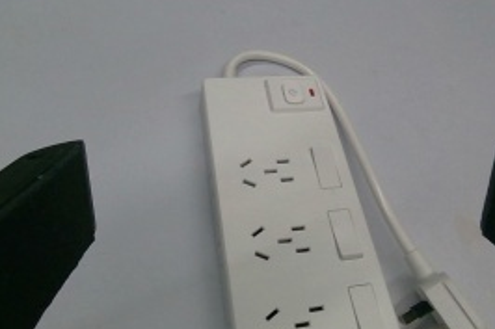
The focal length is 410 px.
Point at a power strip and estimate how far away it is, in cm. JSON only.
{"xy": [311, 313], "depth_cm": 20.6}
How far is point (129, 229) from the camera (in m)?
0.240
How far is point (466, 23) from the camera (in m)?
0.395
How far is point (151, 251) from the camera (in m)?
0.235
